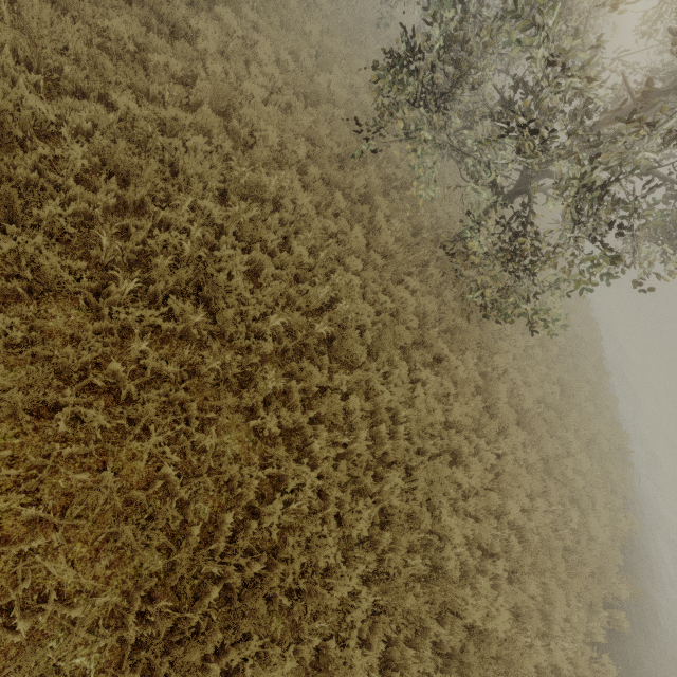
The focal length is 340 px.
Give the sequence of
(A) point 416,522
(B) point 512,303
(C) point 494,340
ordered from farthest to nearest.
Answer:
(C) point 494,340, (B) point 512,303, (A) point 416,522

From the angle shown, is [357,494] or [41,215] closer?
[41,215]

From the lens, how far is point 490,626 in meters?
5.85

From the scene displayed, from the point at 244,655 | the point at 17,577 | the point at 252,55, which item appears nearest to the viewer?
the point at 17,577

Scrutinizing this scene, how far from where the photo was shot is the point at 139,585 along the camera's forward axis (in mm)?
3596

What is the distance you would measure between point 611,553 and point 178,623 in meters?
11.6

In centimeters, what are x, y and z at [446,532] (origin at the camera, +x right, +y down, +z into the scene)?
(201, 360, 627)

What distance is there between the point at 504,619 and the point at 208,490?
5.69 metres

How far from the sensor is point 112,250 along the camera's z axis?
4.52 meters

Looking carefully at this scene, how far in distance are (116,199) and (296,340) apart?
3457mm

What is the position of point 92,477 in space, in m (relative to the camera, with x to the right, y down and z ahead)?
(-2.76, 1.56, 3.80)

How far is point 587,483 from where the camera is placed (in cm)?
1128

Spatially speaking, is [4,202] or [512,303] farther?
[512,303]

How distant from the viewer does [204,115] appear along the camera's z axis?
6.32 metres

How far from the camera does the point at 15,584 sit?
3.16 m

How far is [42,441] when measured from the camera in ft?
12.0

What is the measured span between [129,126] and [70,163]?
1.16 metres

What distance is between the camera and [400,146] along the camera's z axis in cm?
1279

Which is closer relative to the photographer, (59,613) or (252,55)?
(59,613)

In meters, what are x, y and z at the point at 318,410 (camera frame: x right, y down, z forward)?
(-0.34, 1.25, 5.85)

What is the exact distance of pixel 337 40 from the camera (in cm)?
1221

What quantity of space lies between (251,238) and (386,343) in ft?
11.5
